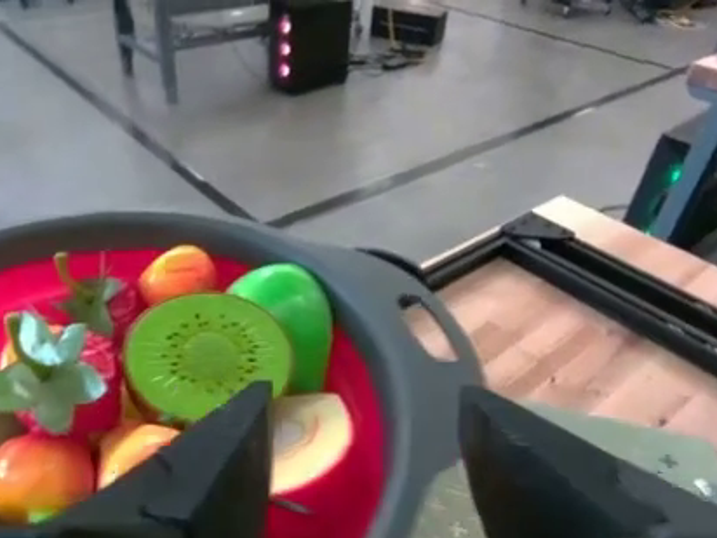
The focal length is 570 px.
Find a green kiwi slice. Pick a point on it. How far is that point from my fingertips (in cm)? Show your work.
Where the fingertips would meet: at (365, 416), depth ~ 11.0 cm
Green kiwi slice: at (207, 345), depth ~ 17.4 cm
Forward = object depth - fingertip depth = 17.4 - 11.0 = 6.4 cm
Right of the fingertips ~ -4.3 cm
Down from the fingertips ~ -1.1 cm
Total distance = sqrt(forward**2 + right**2 + down**2) = sqrt(6.4**2 + (-4.3)**2 + (-1.1)**2) = 7.8 cm
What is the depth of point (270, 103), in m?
3.322
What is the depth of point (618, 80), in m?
3.846
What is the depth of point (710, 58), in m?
1.331
